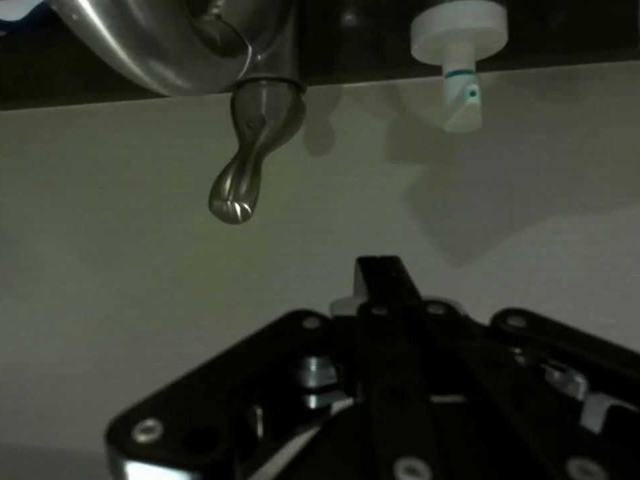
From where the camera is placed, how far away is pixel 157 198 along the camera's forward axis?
433mm

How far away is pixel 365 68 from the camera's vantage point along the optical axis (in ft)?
1.289

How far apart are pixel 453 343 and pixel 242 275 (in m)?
0.325

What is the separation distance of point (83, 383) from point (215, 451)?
0.414m

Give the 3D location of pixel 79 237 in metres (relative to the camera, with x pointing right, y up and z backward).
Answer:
(-0.224, 0.002, -0.444)

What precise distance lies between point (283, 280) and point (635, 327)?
26.7 cm

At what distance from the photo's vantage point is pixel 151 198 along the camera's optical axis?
1.424 ft

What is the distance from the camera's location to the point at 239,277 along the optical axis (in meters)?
0.419

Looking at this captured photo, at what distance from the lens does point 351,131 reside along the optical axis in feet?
1.341

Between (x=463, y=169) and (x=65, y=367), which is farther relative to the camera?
(x=65, y=367)

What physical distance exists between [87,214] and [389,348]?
413 mm

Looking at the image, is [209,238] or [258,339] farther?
[209,238]

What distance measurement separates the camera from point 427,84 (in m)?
0.400

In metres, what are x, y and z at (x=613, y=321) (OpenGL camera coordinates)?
(0.216, -0.061, -0.375)

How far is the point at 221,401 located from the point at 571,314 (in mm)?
356

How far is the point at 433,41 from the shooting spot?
1.006 feet

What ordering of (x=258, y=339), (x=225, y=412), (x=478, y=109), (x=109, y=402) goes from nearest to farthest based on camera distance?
(x=225, y=412) → (x=258, y=339) → (x=478, y=109) → (x=109, y=402)

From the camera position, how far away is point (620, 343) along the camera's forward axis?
374 millimetres

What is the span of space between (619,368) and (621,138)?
1.101 feet

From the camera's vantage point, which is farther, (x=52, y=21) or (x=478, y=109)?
(x=52, y=21)

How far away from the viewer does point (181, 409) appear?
3.52 inches

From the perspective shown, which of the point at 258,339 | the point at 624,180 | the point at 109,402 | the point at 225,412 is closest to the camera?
the point at 225,412

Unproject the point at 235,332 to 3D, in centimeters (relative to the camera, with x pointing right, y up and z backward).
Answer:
(-7.4, -8.0, -41.7)
